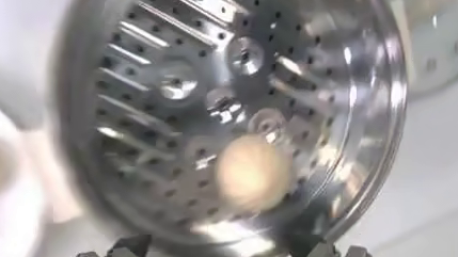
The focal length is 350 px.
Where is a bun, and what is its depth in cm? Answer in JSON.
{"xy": [250, 172], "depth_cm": 33.6}
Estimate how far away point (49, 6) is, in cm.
44.2
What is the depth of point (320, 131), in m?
0.372
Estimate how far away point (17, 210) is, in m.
0.467
